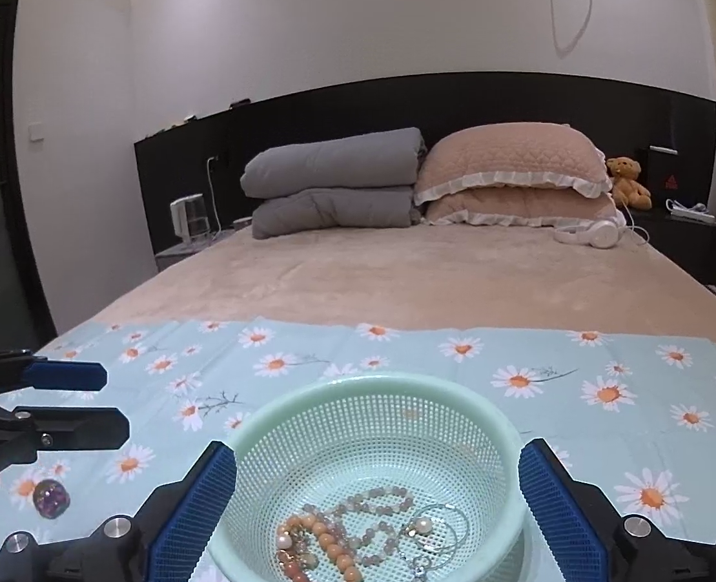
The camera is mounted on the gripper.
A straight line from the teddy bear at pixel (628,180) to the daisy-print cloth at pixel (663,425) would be 55.0 inches long.
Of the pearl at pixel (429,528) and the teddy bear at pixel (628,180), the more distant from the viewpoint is the teddy bear.
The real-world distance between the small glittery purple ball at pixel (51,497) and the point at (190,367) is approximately 10.9 inches.
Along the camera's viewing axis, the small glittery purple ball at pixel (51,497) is 10.5 inches out.
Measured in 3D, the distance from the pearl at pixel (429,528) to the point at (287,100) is 71.9 inches.
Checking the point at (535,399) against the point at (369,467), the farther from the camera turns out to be the point at (535,399).
